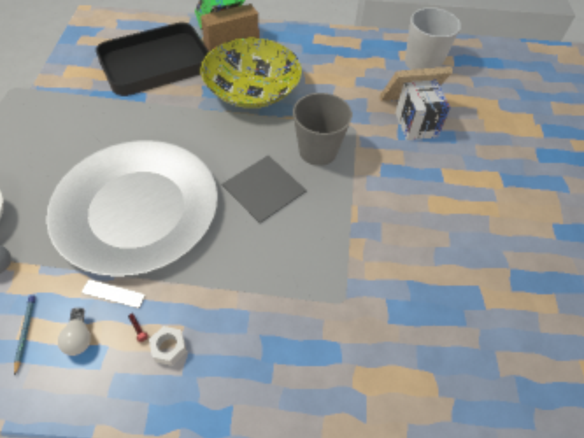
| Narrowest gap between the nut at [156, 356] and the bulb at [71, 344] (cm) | 7 |
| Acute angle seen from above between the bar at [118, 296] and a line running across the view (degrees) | 15 |
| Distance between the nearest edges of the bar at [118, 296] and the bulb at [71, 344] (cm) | 3 |
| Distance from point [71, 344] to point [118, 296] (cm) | 8 |
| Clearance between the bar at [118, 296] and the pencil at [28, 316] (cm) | 6 |
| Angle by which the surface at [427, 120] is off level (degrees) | 90 |
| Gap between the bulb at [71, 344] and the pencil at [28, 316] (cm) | 5 |
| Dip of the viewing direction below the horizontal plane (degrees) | 57 |
